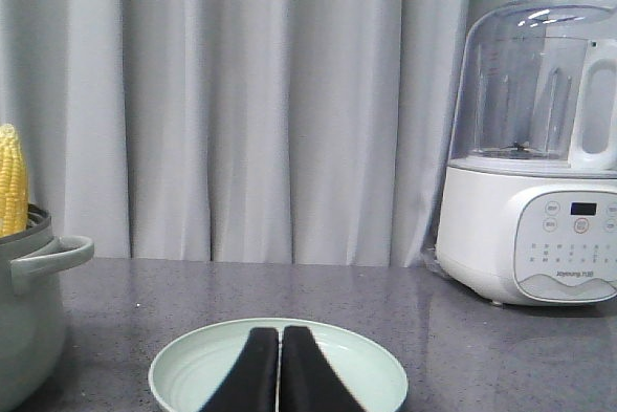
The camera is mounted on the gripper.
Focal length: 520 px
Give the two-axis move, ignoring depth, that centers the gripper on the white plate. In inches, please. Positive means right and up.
[-2.9, -7.5]
